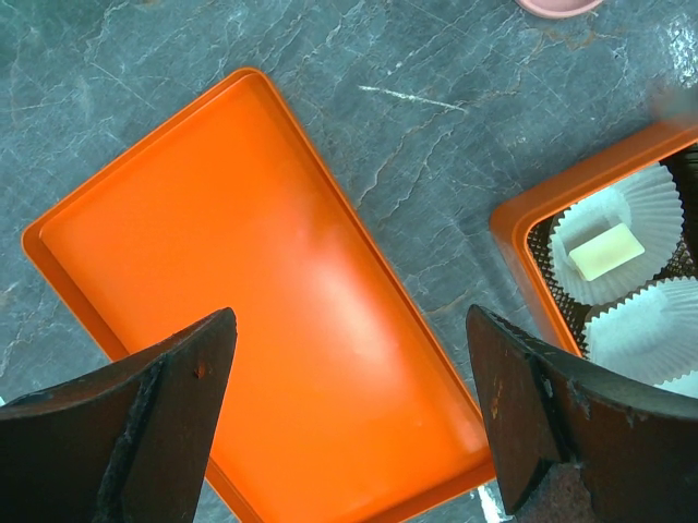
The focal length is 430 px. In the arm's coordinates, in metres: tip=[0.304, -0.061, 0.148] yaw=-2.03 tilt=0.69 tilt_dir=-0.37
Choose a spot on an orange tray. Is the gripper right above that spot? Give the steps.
Orange tray: pixel (350, 422)
Spot straight below the gripper: (369, 251)
Gap right in the picture ≈ -0.014 m
Gap up in the picture ≈ -0.128 m
Picture right, in the arm's axes = (cos(yaw), sin(yaw)) = (cos(-2.03), sin(-2.03)) = (-0.443, -0.896)
Picture up, in the arm's axes = (-sin(yaw), cos(yaw)) = (0.896, -0.443)
Move = gap right × picture right + gap up × picture up = -0.014 × (-0.443, -0.896) + (-0.128) × (0.896, -0.443) = (-0.108, 0.069) m
Target = tip + move = (0.304, -0.061) + (-0.108, 0.069) = (0.196, 0.008) m
Distance to move = √((-0.108)² + 0.069²) = 0.128 m
Lined up (within 0.02 m)? 0.128 ≥ 0.02, so no
